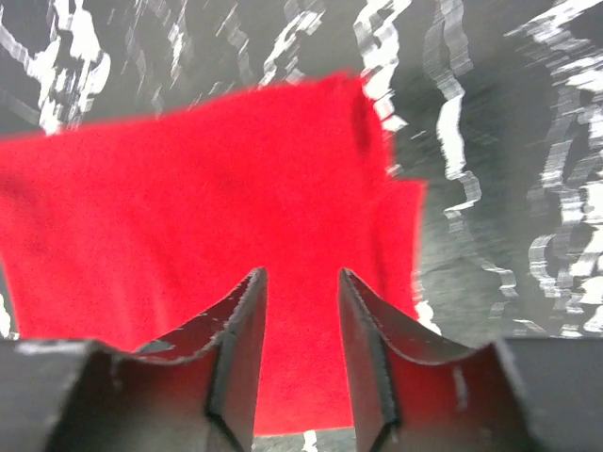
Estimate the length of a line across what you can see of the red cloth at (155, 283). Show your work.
Physical size ≈ 28.7 cm
Edge pixels: (15, 308), (415, 238)
Size in the image = sqrt((415 - 15)^2 + (308 - 238)^2) = 406 px
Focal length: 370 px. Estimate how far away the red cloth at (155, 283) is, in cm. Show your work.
Distance from the camera = focal length * physical size / size in the image = 370 * 28.7 / 406 = 26.2 cm
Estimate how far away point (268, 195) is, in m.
0.238
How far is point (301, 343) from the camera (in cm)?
24.3
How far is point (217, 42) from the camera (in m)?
0.238
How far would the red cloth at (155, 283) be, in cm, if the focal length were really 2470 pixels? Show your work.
Distance from the camera = focal length * physical size / size in the image = 2470 * 28.7 / 406 = 174.6 cm
